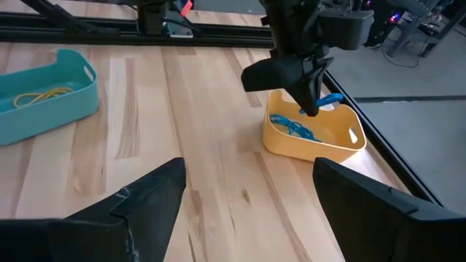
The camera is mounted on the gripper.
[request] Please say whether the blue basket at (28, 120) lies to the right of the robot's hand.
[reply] no
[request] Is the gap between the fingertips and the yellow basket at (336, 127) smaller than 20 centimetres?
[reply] no
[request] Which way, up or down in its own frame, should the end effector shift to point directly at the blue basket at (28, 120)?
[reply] down
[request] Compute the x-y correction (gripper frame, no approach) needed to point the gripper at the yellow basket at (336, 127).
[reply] right by 17.3 centimetres and down by 8.9 centimetres
